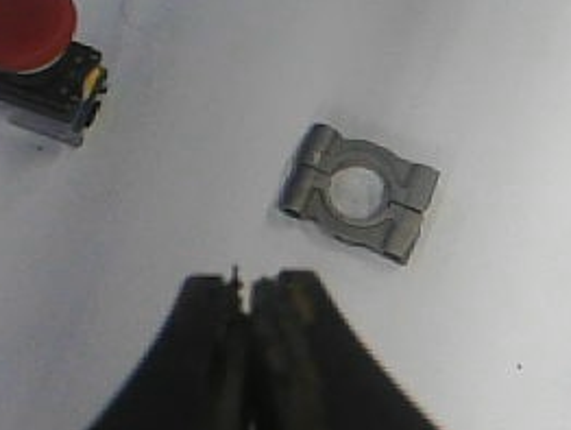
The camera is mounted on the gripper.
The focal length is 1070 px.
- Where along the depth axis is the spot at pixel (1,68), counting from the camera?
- The distance from the camera to the spot at pixel (1,68) is 0.34 meters.
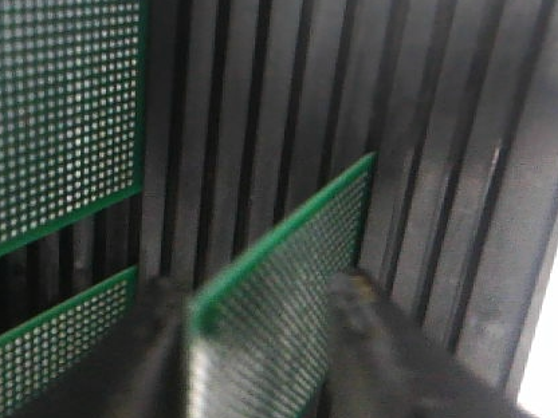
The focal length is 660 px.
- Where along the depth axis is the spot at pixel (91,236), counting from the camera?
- The distance from the camera to the spot at pixel (91,236) is 0.18 meters.
